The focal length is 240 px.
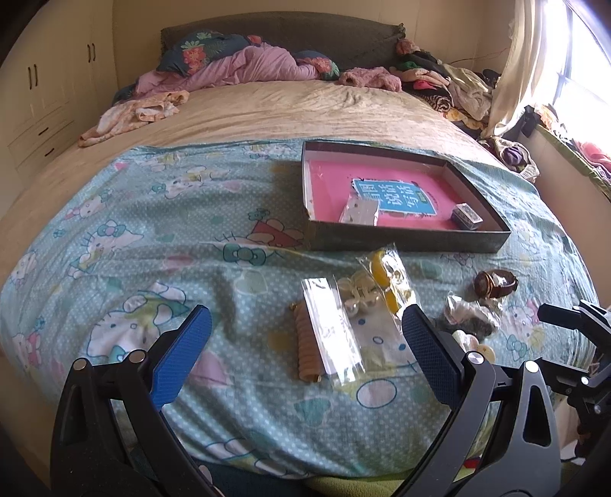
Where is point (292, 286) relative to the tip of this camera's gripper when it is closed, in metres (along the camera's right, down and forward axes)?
(-0.011, 0.006, 0.090)

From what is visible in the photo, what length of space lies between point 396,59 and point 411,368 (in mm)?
2217

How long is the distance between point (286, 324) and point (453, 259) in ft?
0.709

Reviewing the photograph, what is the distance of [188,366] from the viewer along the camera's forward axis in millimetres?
79

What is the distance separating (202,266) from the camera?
0.213m

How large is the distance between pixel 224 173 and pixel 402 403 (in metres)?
0.377

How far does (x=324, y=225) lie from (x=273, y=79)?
1.386 metres

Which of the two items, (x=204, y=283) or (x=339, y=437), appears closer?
(x=339, y=437)

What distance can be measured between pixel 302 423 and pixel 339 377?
0.049 meters

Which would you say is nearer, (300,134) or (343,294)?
(343,294)

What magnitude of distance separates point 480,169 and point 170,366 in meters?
0.714

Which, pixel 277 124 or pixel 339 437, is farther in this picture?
pixel 277 124

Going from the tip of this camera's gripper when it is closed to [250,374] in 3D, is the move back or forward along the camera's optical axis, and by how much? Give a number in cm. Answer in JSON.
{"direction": "forward", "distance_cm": 3.2}

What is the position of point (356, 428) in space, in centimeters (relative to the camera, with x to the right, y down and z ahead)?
(4.1, 14.6, 14.1)

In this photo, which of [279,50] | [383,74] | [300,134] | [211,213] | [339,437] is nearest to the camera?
[339,437]

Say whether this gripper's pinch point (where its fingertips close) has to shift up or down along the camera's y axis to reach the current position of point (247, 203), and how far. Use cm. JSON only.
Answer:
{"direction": "up", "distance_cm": 8.9}

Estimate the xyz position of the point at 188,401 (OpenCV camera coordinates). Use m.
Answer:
(-0.093, 0.125, 0.140)

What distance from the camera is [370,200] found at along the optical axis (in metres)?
0.295

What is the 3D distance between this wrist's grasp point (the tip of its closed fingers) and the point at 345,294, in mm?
83

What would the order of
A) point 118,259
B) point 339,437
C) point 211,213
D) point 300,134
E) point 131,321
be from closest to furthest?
point 339,437 → point 131,321 → point 118,259 → point 211,213 → point 300,134

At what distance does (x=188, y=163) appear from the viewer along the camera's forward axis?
385mm

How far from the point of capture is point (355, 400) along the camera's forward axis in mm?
156

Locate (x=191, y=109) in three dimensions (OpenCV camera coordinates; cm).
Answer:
(-43.5, -51.2, 71.8)

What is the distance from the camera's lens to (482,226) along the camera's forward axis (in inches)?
12.08

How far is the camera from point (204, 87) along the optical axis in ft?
3.597

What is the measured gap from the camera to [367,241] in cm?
23.8

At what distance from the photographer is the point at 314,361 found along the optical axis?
16.6cm
